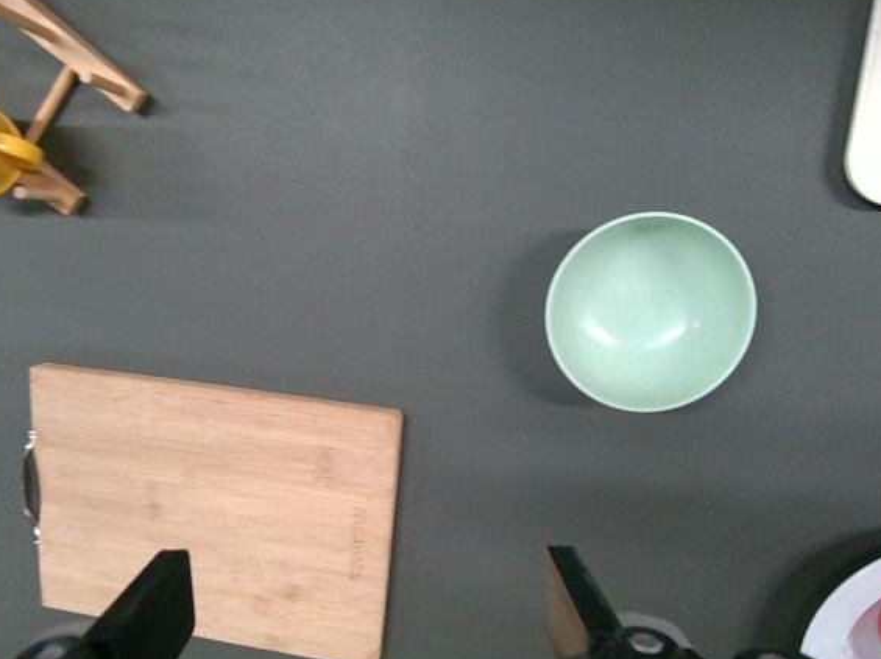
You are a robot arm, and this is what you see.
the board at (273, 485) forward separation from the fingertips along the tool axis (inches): 14
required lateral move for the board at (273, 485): left
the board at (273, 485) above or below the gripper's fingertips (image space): above
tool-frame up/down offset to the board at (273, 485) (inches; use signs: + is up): -3
